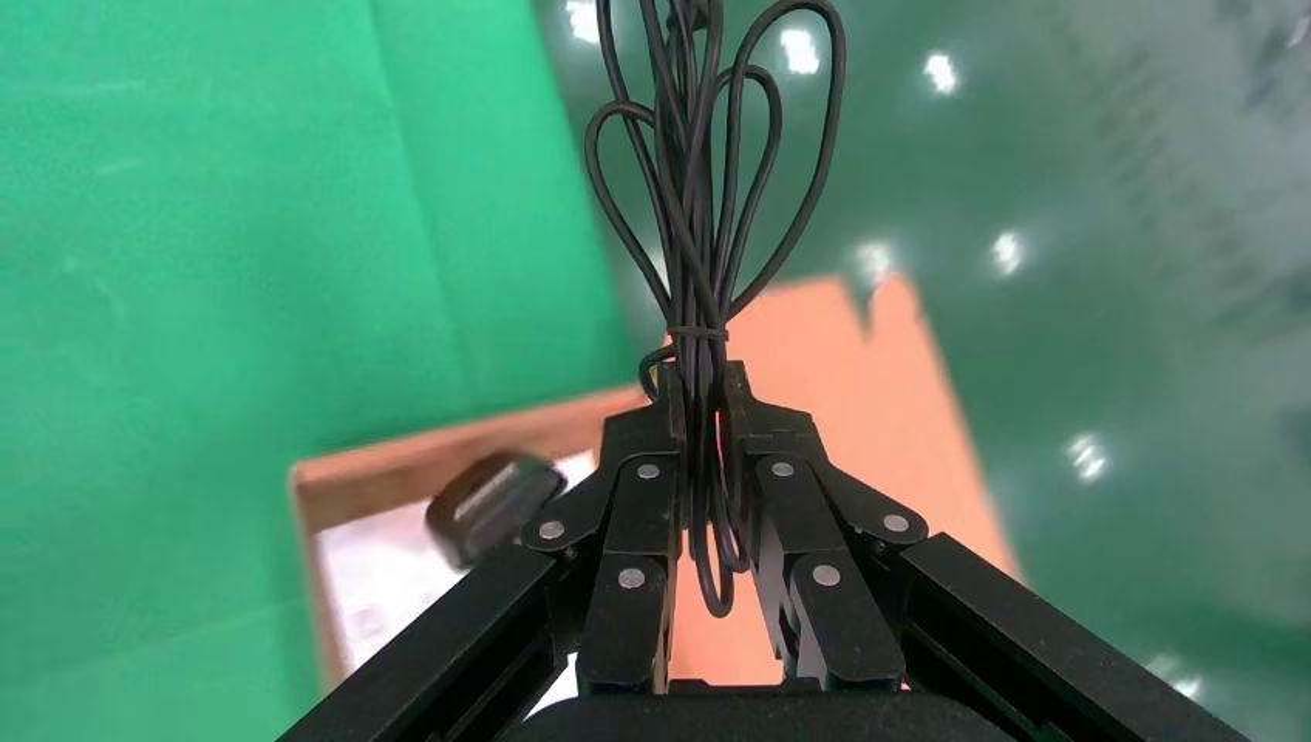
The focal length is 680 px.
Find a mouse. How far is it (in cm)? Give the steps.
Pixel: (492, 503)
Opposite edges: (436, 543), (548, 459)
Span in the image = √((548 - 436)² + (543 - 459)²) = 140 px
Physical span ≈ 6.4 cm
Distance from the camera = focal length · physical span / span in the image = 680 · 6.4 / 140 = 31.1 cm
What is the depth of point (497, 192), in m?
0.418
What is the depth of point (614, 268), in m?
0.438
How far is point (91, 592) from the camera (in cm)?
27.1
